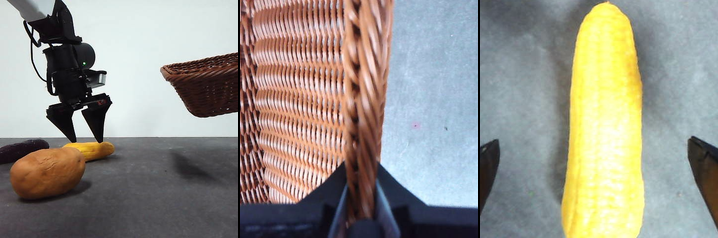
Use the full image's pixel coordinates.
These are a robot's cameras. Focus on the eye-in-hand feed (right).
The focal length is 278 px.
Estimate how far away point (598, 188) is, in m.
0.15
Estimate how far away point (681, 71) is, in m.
0.18
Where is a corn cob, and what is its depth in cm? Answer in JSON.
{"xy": [605, 128], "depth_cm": 14.7}
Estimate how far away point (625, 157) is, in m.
0.15
